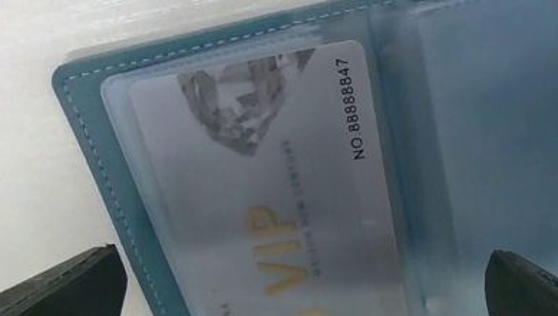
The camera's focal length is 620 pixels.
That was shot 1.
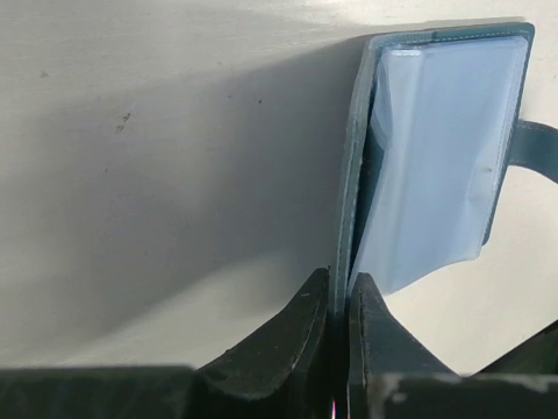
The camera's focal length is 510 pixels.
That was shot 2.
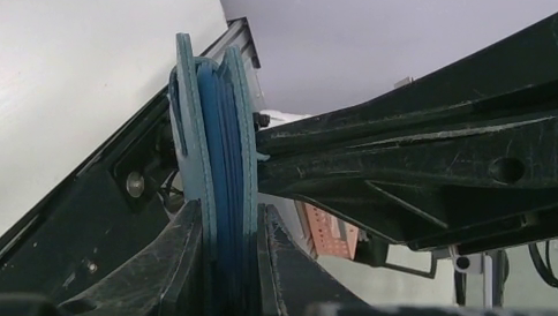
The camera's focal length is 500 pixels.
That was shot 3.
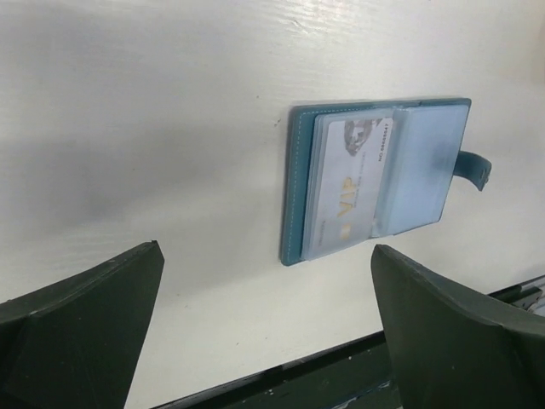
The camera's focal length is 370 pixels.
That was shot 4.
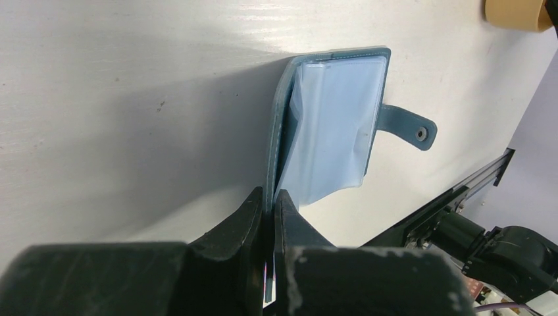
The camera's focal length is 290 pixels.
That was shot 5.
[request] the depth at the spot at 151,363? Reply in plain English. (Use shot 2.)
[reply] The spot at 151,363 has a depth from the camera of 16.6 cm.
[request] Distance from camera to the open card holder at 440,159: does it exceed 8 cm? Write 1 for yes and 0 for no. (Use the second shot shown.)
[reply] 1
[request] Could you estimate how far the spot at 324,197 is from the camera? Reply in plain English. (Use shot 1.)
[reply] The camera's distance to the spot at 324,197 comes out to 15.5 cm.
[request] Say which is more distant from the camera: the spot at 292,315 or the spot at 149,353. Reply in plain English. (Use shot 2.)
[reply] When the spot at 292,315 and the spot at 149,353 are compared by camera distance, the farther is the spot at 149,353.
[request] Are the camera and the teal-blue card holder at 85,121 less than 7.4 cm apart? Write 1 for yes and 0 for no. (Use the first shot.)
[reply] 0
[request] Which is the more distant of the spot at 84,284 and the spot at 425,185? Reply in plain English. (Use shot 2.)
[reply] Between the spot at 84,284 and the spot at 425,185, the more distant from the lens is the spot at 425,185.
